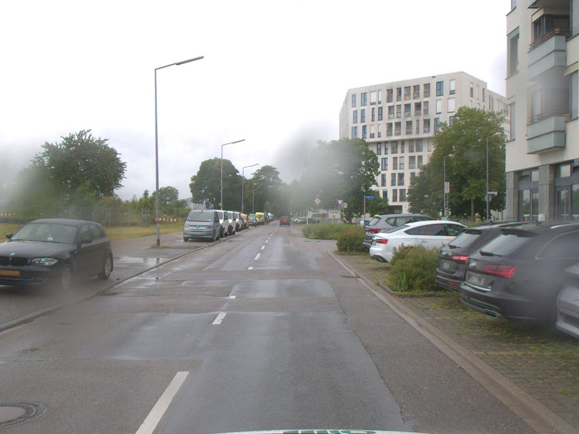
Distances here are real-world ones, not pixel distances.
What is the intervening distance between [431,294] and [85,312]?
6521mm

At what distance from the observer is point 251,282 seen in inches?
532

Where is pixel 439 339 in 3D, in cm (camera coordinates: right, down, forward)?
(192, 150, 750)

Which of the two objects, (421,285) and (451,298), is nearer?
(451,298)

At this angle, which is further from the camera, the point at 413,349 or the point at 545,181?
the point at 545,181

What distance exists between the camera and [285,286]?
41.9ft

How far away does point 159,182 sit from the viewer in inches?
1120

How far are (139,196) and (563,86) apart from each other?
214ft

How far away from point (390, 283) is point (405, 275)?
0.82m

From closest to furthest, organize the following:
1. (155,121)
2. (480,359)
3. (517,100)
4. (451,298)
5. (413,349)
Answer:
(480,359), (413,349), (451,298), (517,100), (155,121)

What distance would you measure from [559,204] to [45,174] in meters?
72.5

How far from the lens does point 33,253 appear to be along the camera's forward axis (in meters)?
11.6

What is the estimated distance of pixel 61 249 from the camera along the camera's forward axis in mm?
11713

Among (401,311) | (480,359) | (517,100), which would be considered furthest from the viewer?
(517,100)

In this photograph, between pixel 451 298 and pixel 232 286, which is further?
pixel 232 286

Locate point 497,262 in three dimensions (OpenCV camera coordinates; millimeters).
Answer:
(2677, 563, 7504)

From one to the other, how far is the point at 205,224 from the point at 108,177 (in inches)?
1912

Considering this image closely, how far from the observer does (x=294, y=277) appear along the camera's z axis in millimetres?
14401

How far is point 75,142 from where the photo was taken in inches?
3073

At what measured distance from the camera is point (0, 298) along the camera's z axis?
35.7 ft

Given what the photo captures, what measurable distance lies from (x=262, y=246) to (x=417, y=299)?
57.9 ft

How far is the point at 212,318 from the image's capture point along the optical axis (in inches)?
352

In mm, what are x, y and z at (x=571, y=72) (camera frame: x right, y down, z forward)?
(10107, -4955, 20755)
